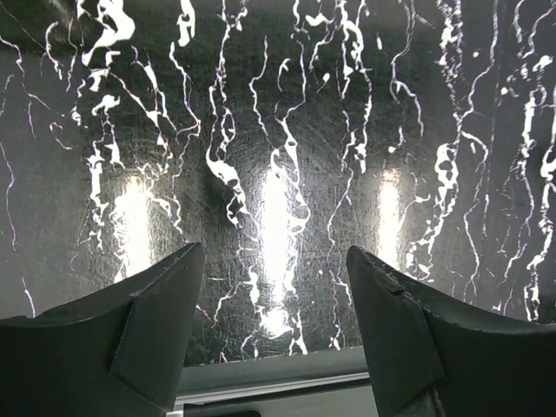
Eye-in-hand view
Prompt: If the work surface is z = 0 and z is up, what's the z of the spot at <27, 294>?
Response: 0.0 cm

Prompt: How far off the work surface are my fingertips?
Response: 15.0 cm

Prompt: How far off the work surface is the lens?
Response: 29.3 cm

